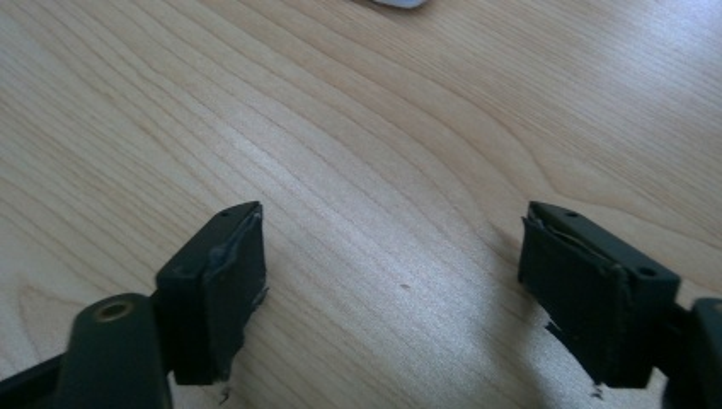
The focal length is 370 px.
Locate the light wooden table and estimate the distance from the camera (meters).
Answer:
(358,154), 0.121 meters

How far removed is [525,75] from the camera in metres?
0.135

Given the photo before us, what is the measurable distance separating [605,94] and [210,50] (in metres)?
0.147

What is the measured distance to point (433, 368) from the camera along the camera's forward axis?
0.095 m

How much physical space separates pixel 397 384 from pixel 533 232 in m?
0.050

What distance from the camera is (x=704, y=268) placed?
105 millimetres

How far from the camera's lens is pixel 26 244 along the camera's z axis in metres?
0.110

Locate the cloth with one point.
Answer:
[397,4]

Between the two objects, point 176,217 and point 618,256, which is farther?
point 176,217

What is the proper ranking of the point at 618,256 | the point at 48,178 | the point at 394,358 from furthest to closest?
the point at 48,178 → the point at 394,358 → the point at 618,256

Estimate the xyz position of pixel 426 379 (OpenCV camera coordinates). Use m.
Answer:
(0.017, 0.045, 0.094)

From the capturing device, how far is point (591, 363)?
6.9 centimetres

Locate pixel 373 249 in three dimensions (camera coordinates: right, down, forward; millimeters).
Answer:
(4, 13, 108)

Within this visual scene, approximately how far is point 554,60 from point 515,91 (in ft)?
0.075

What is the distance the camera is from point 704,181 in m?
0.116

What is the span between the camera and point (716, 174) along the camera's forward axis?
11.7 centimetres

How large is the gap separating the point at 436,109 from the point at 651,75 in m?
0.081

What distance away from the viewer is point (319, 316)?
0.330 feet

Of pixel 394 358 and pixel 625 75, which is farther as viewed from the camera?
pixel 625 75
